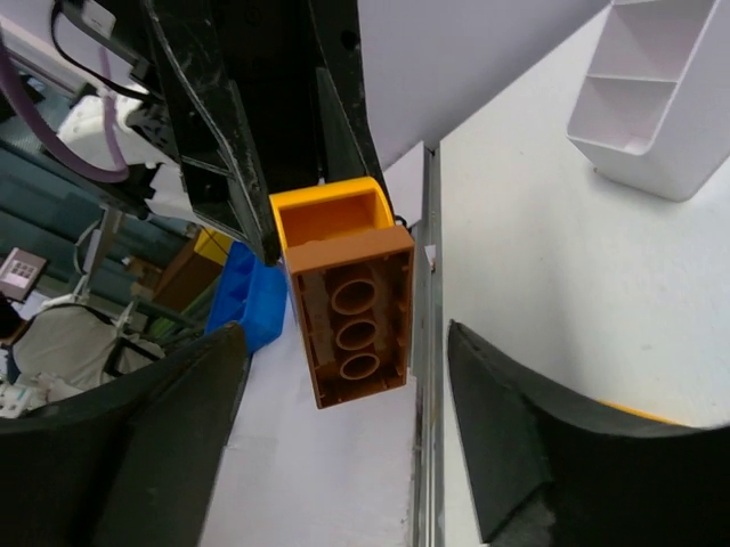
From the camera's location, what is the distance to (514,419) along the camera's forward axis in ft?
0.268

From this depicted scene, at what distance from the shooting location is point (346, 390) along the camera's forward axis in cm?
14.6

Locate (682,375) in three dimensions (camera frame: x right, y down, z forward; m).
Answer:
(0.220, 0.066, 0.306)

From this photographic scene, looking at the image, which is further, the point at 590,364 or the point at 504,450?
the point at 590,364

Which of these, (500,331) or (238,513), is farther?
(238,513)

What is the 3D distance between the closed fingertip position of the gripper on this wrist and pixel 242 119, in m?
0.080

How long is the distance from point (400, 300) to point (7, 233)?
4811mm

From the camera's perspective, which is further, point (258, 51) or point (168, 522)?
point (258, 51)

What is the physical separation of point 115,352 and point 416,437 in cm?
218.3

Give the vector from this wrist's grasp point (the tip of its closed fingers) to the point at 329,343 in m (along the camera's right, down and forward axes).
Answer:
(-0.004, 0.002, -0.017)

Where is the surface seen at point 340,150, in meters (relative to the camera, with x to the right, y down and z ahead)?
(-0.010, -0.050, 0.174)

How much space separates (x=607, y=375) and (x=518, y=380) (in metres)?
0.304

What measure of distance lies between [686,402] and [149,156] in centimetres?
45.7

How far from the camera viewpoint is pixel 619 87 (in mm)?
362

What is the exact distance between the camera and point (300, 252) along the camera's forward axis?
11.1 cm

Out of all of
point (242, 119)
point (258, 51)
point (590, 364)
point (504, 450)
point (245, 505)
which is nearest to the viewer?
point (504, 450)

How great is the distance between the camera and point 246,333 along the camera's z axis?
0.869m

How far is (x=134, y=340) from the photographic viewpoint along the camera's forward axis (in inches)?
92.77

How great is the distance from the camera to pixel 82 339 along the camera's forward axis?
6.988 ft

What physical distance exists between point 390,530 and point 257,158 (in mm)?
414

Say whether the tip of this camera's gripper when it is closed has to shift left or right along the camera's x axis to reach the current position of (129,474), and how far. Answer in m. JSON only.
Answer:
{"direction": "left", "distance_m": 0.034}

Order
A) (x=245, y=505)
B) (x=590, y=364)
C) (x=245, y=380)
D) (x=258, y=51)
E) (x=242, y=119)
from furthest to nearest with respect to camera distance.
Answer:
(x=245, y=380) → (x=245, y=505) → (x=590, y=364) → (x=258, y=51) → (x=242, y=119)

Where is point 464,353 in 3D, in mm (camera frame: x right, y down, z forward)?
(27, 20, 121)

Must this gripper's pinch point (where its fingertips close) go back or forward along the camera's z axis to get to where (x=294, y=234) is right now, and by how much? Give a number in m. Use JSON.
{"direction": "back", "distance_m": 0.020}

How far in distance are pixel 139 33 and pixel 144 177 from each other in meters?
0.300

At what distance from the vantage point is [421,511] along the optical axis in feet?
1.405

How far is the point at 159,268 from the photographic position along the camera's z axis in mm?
4312
